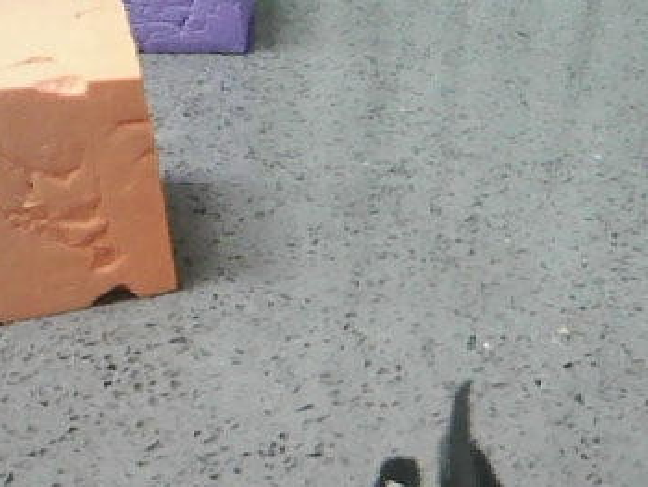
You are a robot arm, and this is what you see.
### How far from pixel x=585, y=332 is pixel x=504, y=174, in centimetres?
Approximately 8.1 cm.

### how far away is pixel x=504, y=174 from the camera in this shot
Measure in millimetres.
Approximately 288 mm.

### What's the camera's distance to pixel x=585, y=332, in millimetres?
Approximately 220 mm.

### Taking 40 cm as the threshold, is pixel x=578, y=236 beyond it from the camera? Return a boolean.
False

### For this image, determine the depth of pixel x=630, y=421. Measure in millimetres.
Approximately 194 mm.

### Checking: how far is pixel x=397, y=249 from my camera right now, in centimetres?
Approximately 25.4 cm.

